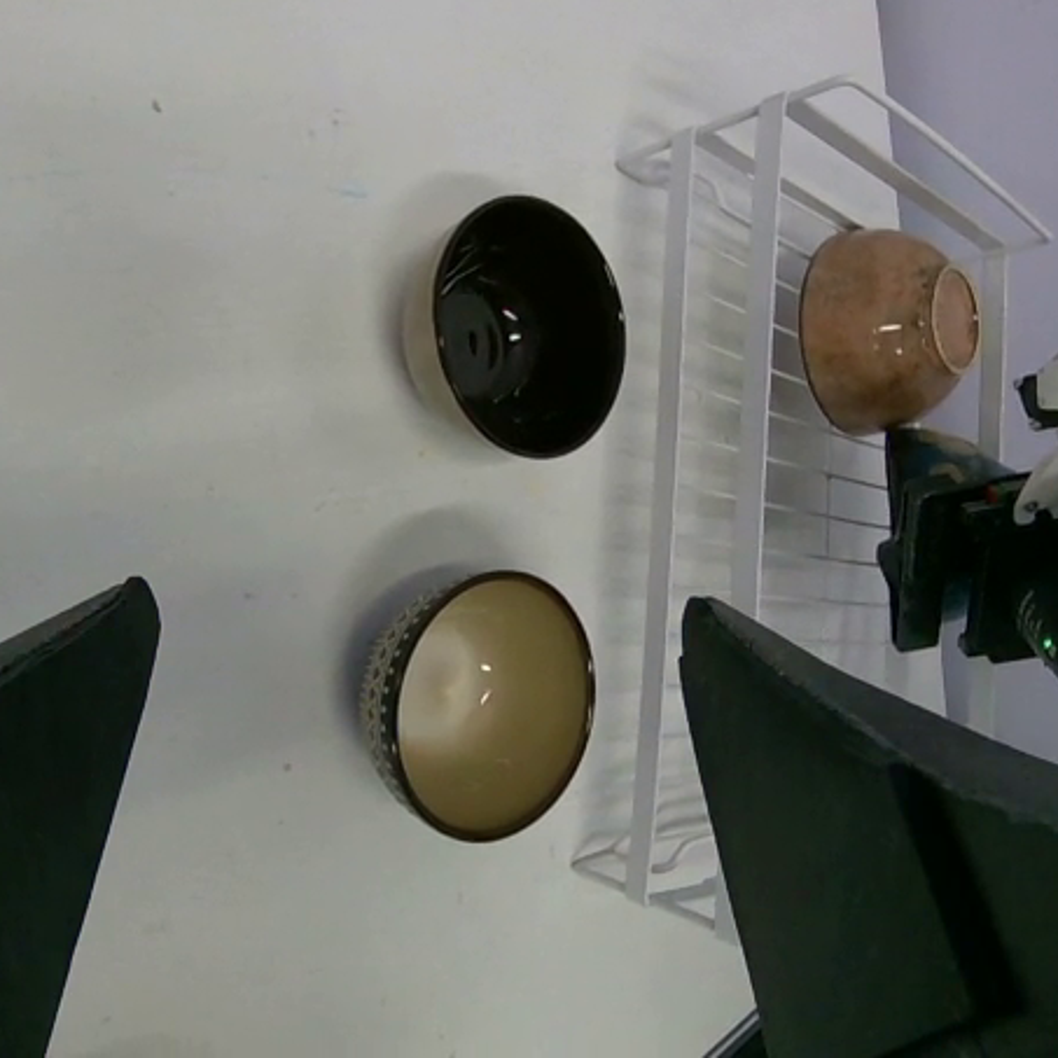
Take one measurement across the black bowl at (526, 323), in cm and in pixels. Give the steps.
Physical span ≈ 11.2 cm
Edges: (530, 197), (530, 456)
Apparent span = 456 − 197 = 259 px
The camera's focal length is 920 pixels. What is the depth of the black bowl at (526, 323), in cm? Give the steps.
Distance = focal length × physical span ÷ apparent span = 920 × 11.2 ÷ 259 = 39.8 cm
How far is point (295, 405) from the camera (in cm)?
38.8
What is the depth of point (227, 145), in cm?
36.9
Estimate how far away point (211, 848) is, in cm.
36.2
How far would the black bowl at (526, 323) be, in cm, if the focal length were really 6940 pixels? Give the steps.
Distance = focal length × physical span ÷ apparent span = 6940 × 11.2 ÷ 259 = 300.1 cm
